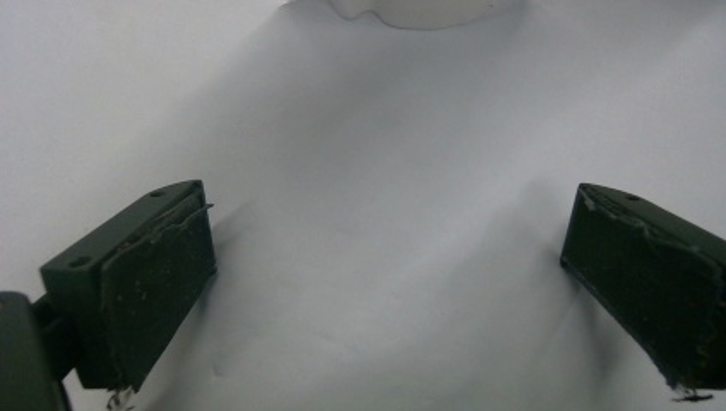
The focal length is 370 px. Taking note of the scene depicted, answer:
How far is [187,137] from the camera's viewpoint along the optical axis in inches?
4.41

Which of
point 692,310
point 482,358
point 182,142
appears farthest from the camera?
point 182,142

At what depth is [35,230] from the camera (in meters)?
0.100

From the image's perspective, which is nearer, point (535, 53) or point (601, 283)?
point (601, 283)

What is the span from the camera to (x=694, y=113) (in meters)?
0.119

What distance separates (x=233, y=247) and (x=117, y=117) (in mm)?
59

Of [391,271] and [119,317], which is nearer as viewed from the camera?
[119,317]

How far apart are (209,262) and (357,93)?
0.223ft

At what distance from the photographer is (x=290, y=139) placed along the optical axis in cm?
11.2

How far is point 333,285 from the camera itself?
3.73 inches

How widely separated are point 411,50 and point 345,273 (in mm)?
81

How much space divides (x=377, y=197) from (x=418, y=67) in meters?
0.051

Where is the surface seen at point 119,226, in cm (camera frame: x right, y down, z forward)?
(-4.3, 0.4, 6.4)

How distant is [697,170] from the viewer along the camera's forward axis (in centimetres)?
11.0

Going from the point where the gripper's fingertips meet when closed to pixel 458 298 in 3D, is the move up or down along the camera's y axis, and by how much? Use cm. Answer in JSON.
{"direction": "down", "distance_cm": 2.2}

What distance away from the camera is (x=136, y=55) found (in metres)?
0.125

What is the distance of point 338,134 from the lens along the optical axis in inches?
4.46

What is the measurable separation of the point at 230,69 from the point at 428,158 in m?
0.072

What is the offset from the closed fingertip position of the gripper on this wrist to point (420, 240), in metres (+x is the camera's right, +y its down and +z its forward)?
(0.006, 0.007, -0.012)

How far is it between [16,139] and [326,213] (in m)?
0.097

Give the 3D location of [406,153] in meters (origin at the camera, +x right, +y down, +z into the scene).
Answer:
(0.013, -0.016, 0.111)

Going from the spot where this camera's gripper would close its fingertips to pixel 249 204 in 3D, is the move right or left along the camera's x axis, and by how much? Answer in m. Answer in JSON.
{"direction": "left", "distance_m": 0.042}

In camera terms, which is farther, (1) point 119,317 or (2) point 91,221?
(2) point 91,221

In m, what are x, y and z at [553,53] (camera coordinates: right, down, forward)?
(0.066, -0.053, 0.128)

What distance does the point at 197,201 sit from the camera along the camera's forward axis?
0.262 feet

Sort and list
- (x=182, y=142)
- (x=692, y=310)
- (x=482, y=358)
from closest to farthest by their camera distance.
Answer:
(x=692, y=310), (x=482, y=358), (x=182, y=142)

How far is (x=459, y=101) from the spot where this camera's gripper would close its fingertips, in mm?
42
